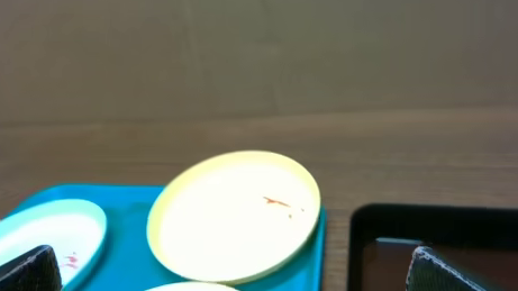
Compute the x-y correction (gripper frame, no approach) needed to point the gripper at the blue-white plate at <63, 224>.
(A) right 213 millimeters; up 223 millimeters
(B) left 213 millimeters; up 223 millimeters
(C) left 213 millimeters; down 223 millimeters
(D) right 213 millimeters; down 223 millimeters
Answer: C
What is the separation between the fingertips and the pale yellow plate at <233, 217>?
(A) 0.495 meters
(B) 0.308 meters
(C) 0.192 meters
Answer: B
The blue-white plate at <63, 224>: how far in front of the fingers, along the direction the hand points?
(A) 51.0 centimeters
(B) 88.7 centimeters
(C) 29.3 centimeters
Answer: C
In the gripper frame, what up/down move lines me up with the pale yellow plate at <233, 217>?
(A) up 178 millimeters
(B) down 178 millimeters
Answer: B
